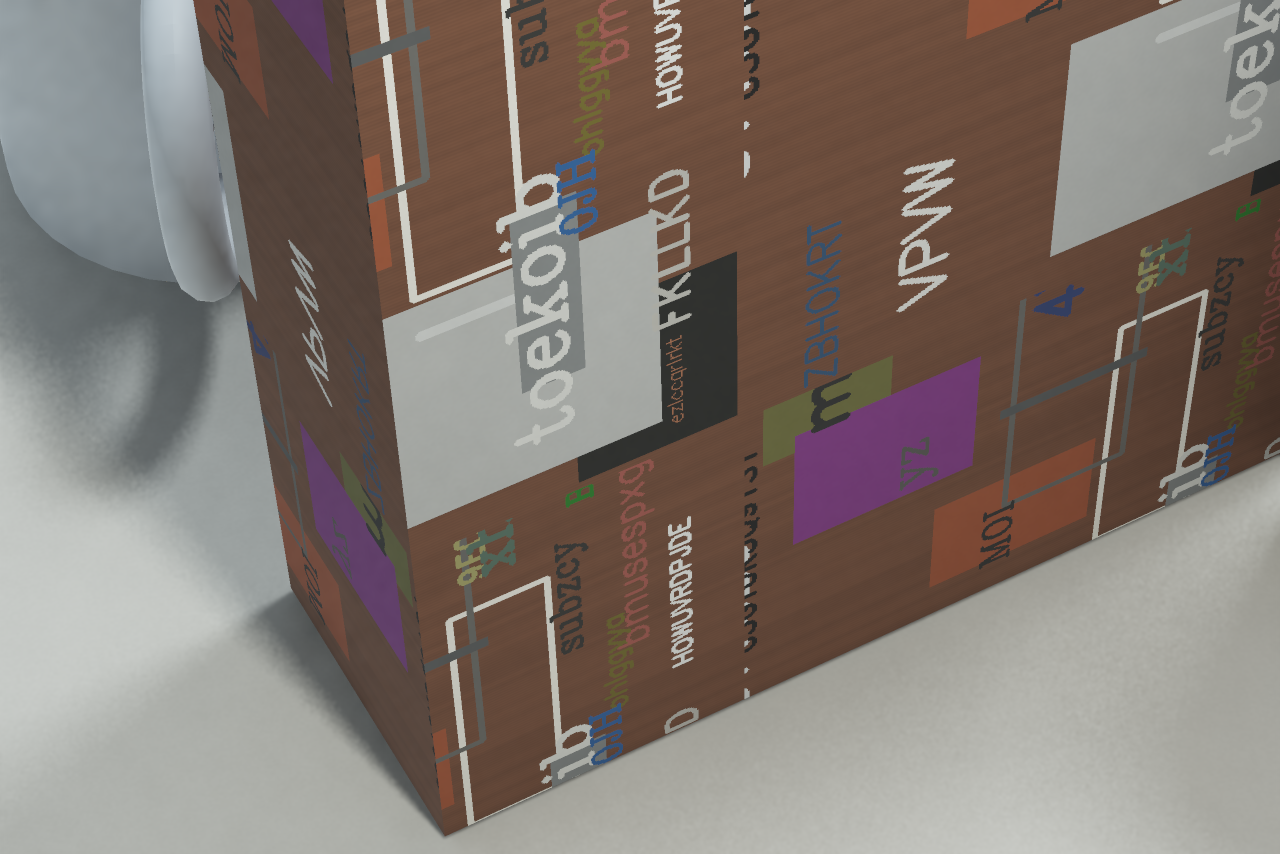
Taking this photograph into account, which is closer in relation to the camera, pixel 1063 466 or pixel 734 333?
pixel 734 333

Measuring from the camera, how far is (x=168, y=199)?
48.1cm

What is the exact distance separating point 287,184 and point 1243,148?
139 mm

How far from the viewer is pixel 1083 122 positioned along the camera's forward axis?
0.43 m

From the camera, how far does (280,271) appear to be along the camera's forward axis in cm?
42.3

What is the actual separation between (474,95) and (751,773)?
143mm

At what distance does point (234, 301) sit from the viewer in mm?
541

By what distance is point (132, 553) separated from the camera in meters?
0.50

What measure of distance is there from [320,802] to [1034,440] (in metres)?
0.12

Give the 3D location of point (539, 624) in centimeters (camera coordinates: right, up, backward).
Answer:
(-1.4, -2.7, -44.2)

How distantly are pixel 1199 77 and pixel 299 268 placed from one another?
12.5 centimetres

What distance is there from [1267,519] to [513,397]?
151 millimetres

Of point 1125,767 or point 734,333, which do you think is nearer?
point 734,333

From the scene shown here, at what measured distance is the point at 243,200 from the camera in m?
0.43

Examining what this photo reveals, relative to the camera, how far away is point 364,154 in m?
0.36

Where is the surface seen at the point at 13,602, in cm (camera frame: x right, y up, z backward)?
(-9.8, -2.7, -49.8)

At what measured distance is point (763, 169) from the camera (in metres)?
0.40

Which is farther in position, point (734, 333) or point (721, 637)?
point (721, 637)

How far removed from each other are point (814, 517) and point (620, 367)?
5.6cm

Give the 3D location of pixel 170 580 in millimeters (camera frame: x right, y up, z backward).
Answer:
(-74, -24, -500)

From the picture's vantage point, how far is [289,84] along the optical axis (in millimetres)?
382
